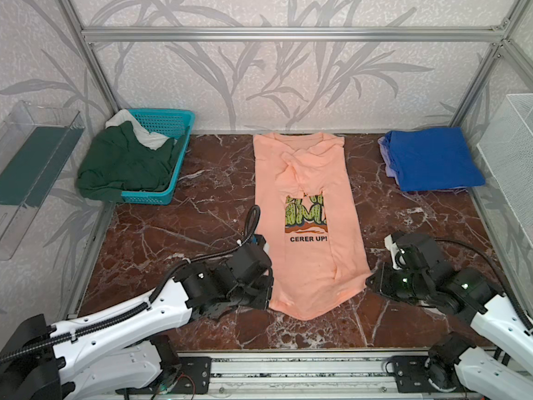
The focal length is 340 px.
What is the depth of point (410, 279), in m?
0.657
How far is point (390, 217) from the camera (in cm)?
102.1
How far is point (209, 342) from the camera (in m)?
0.797
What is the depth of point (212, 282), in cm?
56.4
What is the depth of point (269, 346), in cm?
79.5
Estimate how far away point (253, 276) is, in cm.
61.5
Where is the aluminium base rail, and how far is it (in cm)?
(398, 393), 73.3 cm
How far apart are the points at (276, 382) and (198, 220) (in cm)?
47.5
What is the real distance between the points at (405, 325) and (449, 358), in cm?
17.2
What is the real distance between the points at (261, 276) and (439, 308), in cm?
33.2
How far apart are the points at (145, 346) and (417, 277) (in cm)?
52.7
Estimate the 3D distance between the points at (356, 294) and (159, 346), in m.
0.435
